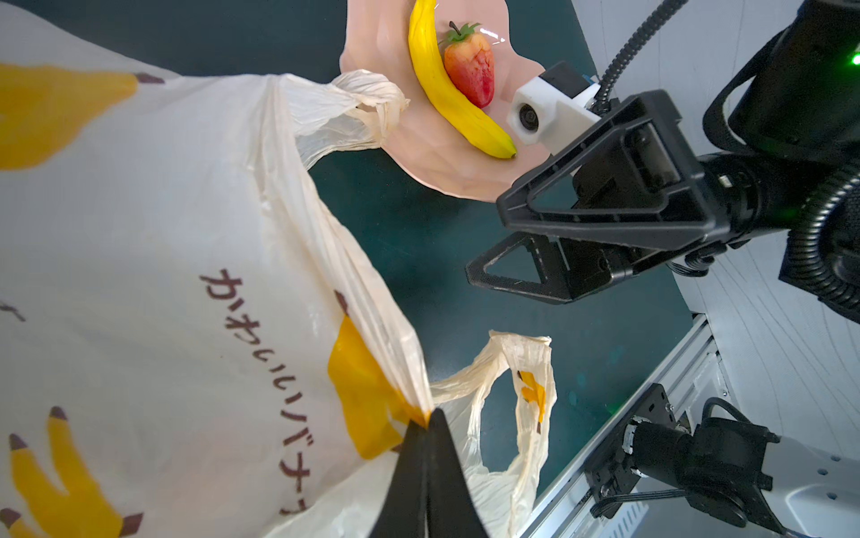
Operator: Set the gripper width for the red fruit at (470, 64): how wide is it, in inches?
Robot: 2.3 in.
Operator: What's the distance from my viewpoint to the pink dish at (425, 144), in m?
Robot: 0.335 m.
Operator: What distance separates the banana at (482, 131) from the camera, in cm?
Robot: 34.1 cm.
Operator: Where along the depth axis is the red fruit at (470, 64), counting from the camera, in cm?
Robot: 32.7 cm.
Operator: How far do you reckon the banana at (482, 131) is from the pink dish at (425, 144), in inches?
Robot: 2.6 in.
